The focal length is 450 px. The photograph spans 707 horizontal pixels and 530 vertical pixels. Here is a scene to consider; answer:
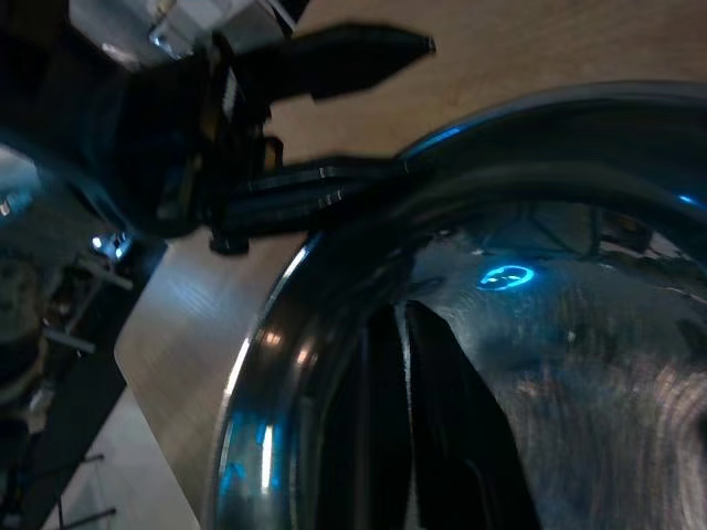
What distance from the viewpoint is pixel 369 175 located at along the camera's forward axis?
126mm

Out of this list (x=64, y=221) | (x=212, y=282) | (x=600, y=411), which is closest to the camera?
(x=600, y=411)

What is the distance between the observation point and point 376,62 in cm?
15.9

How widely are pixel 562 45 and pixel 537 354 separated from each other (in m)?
0.167

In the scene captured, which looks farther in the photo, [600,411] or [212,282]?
[212,282]

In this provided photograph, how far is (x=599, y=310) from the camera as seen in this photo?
0.130m

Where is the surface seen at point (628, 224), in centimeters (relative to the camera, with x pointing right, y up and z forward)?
(7.6, 1.0, 12.3)

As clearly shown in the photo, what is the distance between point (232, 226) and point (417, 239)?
0.060 meters

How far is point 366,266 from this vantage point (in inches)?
5.96

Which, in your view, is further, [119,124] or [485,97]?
[485,97]

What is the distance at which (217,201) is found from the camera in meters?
0.140

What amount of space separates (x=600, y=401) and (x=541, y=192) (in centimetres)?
6.1

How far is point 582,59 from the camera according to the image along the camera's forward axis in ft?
0.680

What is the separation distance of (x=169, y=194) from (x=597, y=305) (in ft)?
0.433

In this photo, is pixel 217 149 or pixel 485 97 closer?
pixel 217 149

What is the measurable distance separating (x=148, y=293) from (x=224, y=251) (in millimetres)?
341

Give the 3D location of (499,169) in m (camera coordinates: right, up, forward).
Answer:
(0.044, 0.027, 0.133)

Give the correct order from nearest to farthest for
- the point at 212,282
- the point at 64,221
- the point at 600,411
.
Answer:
1. the point at 600,411
2. the point at 64,221
3. the point at 212,282

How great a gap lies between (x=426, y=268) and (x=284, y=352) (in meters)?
0.058

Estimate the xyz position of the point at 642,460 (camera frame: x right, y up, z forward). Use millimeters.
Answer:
(74, -51, 114)

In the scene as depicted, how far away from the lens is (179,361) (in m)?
0.331

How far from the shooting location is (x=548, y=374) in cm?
13.3

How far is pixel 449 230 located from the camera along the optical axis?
0.474 ft
